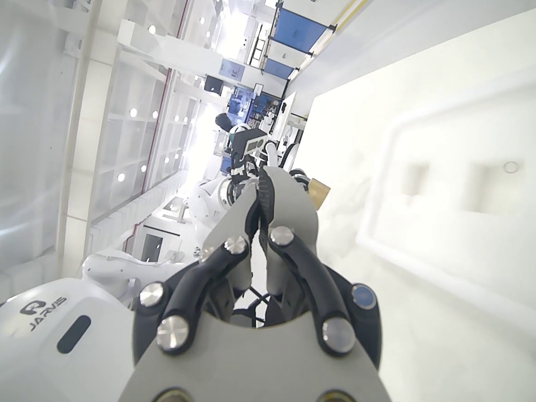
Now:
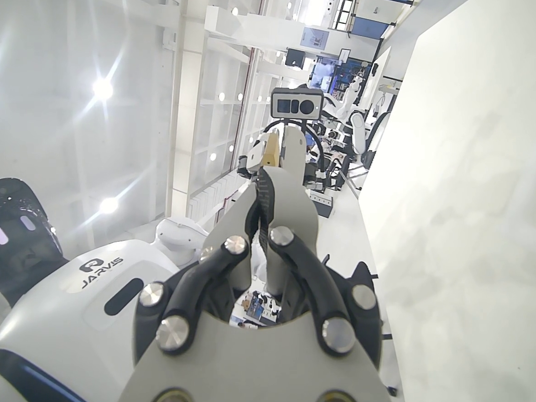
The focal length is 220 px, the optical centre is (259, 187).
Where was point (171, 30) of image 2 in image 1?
[77, 36]
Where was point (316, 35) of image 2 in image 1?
[233, 68]
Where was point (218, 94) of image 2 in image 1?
[129, 109]
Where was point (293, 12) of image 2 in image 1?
[211, 41]
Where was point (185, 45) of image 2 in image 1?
[93, 54]
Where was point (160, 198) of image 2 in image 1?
[50, 226]
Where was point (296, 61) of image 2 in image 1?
[214, 88]
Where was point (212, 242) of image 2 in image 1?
on the gripper
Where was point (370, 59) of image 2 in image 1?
[279, 95]
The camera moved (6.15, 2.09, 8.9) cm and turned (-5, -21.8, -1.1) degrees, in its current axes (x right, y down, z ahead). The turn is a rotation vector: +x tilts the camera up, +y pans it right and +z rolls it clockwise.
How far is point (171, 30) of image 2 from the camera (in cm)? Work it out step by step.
In image 1: (77, 36)
Lens distortion: too large to triangulate
Estimated depth: about 336.1 cm
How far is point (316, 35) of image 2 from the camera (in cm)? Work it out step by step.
In image 1: (233, 68)
Lens distortion: small
With the camera's turn undone = (233, 68) rotated by (5, 21.8, 1.1) degrees = (322, 38)
Disparity in x = 322 - 316 = 6 px, too small to triangulate
Estimated depth: about 461.1 cm
